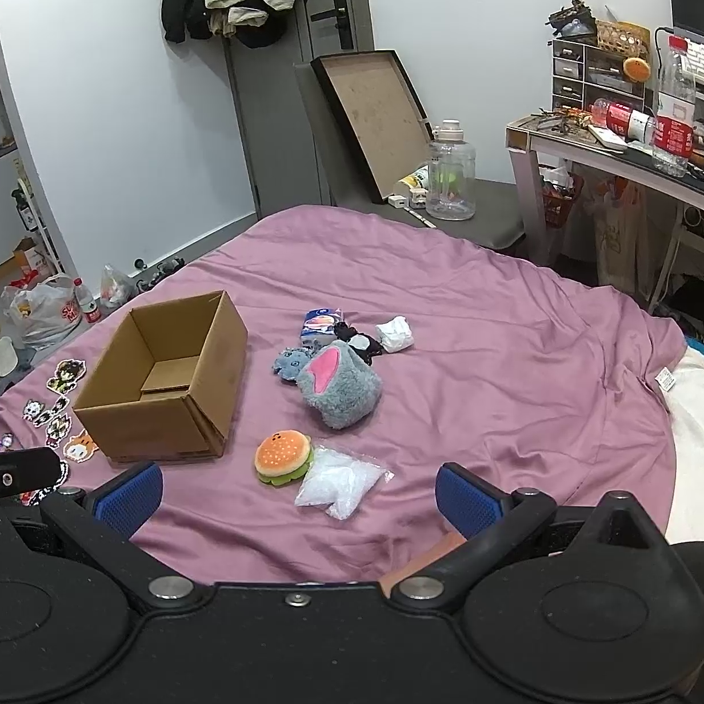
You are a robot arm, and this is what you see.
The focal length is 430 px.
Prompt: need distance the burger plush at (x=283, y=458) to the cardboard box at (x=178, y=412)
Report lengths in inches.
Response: Around 4 in, point to point.

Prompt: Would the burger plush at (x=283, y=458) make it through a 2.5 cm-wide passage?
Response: no

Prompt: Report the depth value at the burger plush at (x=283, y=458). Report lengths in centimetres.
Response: Roughly 40 cm from the viewpoint.

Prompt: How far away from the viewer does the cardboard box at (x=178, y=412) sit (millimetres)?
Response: Its depth is about 393 mm.

